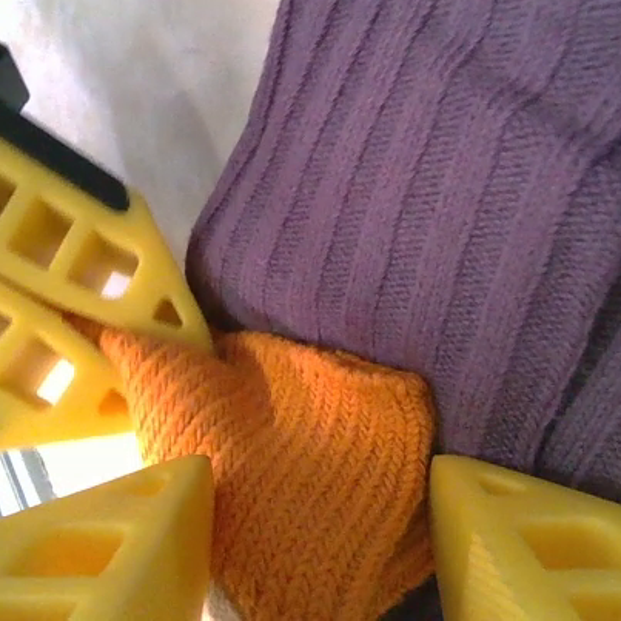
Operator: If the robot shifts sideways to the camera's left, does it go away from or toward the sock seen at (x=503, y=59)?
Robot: away from
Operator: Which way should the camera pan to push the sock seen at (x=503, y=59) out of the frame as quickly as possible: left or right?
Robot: left
